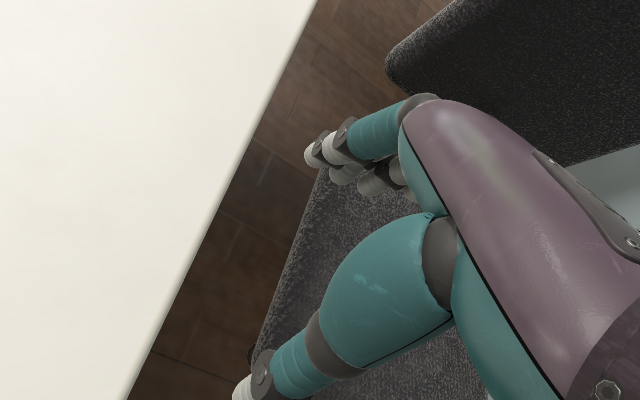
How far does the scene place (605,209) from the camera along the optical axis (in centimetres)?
9.1

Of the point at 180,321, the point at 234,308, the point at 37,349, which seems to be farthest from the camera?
the point at 234,308

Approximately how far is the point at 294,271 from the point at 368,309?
56.5 cm

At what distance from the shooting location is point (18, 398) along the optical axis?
9.97 inches

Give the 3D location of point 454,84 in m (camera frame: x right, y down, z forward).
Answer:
(0.254, -0.218, 0.819)

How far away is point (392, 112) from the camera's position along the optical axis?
0.147 meters

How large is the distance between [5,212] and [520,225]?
303 millimetres

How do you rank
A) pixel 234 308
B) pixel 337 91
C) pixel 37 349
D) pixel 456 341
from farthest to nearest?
pixel 337 91 > pixel 234 308 > pixel 456 341 > pixel 37 349

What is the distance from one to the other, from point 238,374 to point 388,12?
5.118 ft

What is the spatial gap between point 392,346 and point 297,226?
4.027 ft

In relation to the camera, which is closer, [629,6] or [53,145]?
[53,145]

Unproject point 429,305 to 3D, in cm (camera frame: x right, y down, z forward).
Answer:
(2.4, 2.4, 9.7)

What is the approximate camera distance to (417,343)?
107mm

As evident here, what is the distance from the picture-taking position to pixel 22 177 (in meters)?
0.283

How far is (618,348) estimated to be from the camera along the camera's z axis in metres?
0.062

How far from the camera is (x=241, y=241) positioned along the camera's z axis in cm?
121.4

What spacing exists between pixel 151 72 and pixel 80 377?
230mm

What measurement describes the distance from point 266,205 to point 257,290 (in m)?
0.251

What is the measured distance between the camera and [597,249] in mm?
78

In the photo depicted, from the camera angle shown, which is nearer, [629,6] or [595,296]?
[595,296]

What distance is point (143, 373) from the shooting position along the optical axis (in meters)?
0.993

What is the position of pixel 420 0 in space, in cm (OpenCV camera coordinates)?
(47.4, -94.1, 204.5)

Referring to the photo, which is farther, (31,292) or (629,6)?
(629,6)
